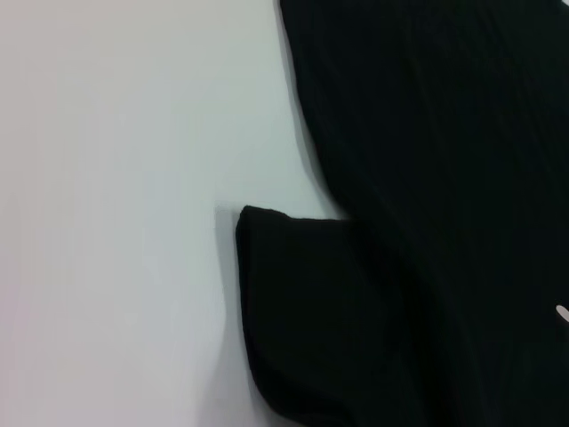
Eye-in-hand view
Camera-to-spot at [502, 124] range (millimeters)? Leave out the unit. 411
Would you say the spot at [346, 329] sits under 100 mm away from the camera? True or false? false
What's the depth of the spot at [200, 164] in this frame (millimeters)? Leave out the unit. 242
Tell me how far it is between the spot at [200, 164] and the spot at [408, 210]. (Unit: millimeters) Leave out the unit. 119
